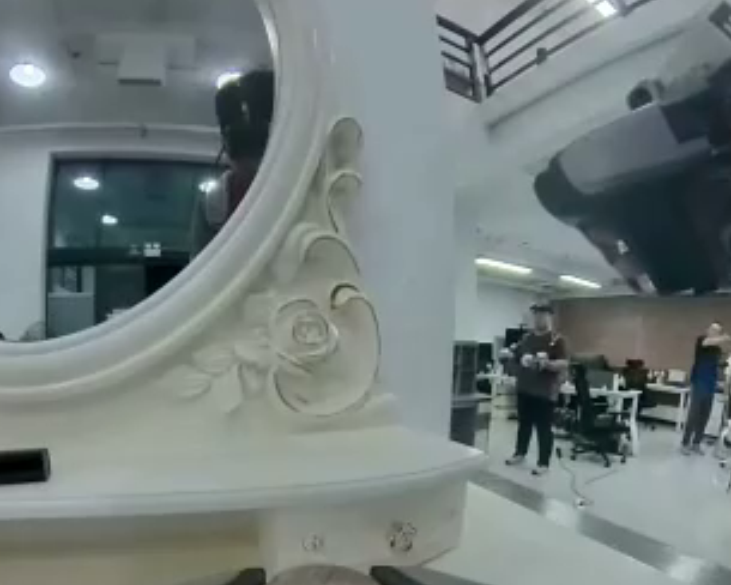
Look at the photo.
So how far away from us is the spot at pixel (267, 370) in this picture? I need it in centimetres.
That's 31.6 cm.

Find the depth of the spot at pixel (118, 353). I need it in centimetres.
Close to 25.3 cm.

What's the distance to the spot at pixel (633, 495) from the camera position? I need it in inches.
It's about 98.4 in away.

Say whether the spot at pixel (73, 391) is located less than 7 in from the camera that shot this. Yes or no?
no

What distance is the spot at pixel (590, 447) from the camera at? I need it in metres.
It's roughly 3.594 m from the lens.

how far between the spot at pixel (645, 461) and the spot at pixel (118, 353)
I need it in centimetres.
Around 481.8 cm.

